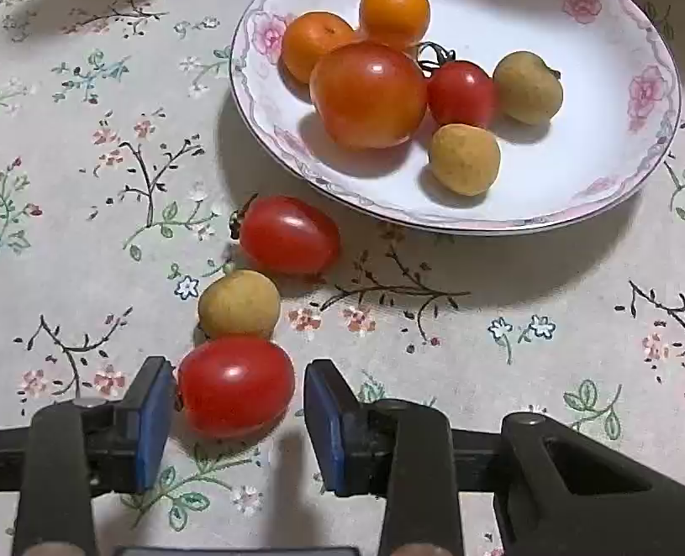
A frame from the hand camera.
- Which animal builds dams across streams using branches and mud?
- Beavers build dams across streams using branches and mud.
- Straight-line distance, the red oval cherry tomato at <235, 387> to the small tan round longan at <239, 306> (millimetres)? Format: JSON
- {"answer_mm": 28}
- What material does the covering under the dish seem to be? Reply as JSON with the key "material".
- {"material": "fabric"}
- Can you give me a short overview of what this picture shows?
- A dark two-fingered gripper is positioned around a red tomato on a cloth with a flower and twig pattern. Another red tomato and a small tan round fruit lie nearby, and a white dish with a pink floral rim holds more small red, orange and tan fruits.
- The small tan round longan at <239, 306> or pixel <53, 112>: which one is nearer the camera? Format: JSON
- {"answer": "small tan round longan at <239, 306>"}
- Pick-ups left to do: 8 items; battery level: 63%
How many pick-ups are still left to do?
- 8 items
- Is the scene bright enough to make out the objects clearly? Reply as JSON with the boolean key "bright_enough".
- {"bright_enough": true}
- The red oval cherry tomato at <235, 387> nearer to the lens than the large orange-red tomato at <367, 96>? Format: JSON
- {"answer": true}
